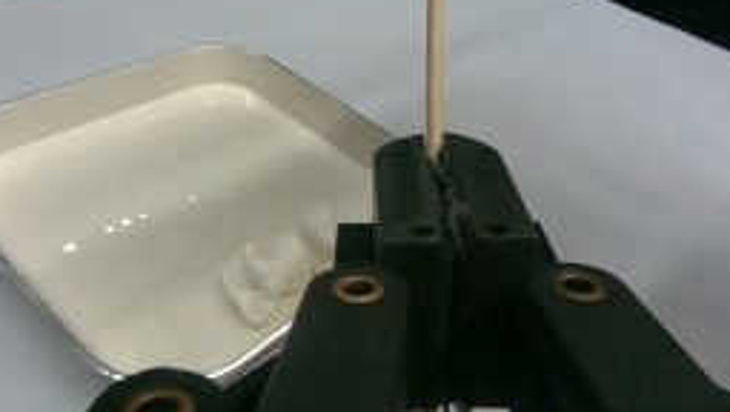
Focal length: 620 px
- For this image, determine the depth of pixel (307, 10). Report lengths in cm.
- ~39.4cm
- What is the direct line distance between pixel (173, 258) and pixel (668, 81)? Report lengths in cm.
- ~34.0cm
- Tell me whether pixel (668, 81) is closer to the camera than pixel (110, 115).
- no
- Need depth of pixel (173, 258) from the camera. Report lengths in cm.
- ~22.2cm
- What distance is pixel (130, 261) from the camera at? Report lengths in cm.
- ~21.8cm
